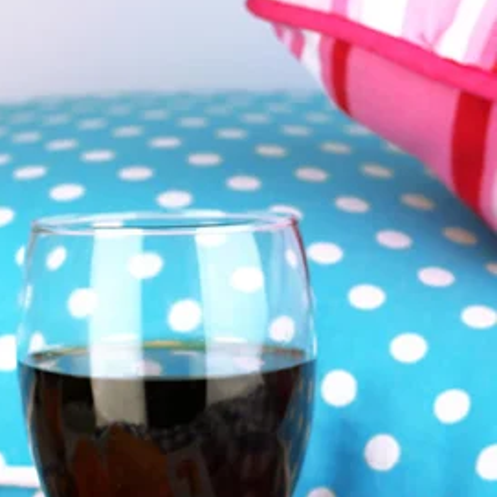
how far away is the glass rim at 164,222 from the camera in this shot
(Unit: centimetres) That's 64.1 centimetres.
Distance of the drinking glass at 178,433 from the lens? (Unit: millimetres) Somewhere near 627 millimetres.
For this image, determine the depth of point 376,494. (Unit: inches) That's 27.5 inches.
